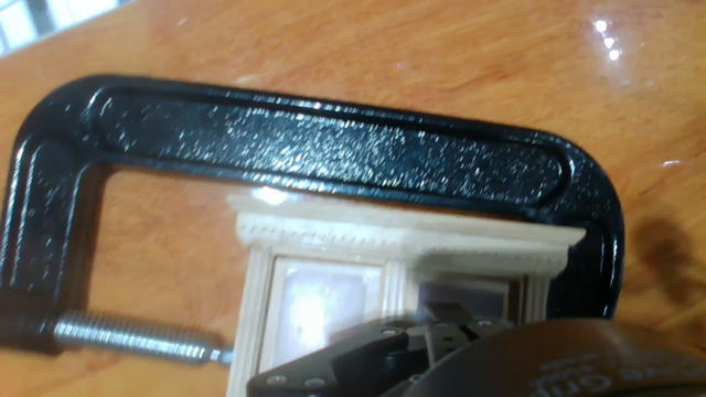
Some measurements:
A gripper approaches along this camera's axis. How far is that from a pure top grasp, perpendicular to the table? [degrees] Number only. 3
